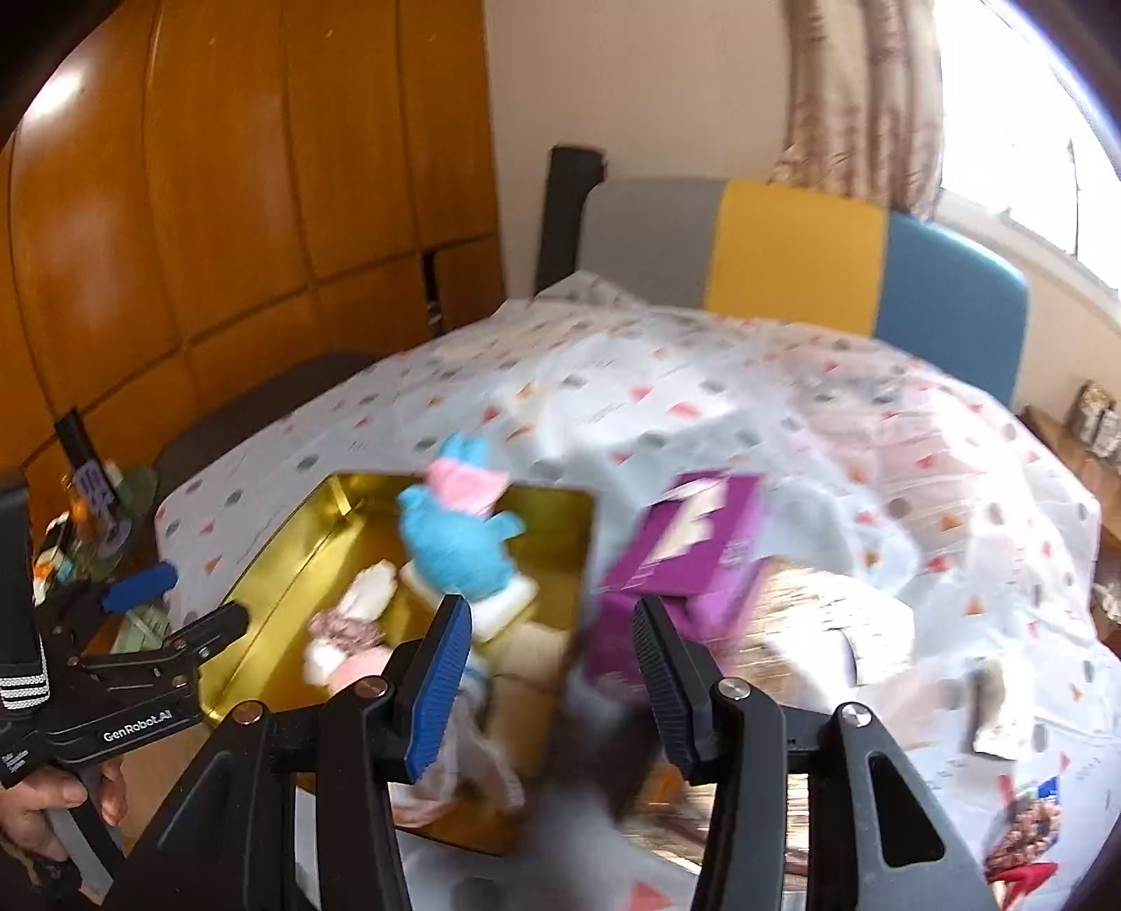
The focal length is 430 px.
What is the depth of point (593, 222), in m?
0.978
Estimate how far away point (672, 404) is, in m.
0.540
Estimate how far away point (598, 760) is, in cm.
22.9
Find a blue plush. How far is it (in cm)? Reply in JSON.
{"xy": [457, 551], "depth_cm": 27.0}
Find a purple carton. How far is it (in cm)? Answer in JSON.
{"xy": [706, 586], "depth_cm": 16.8}
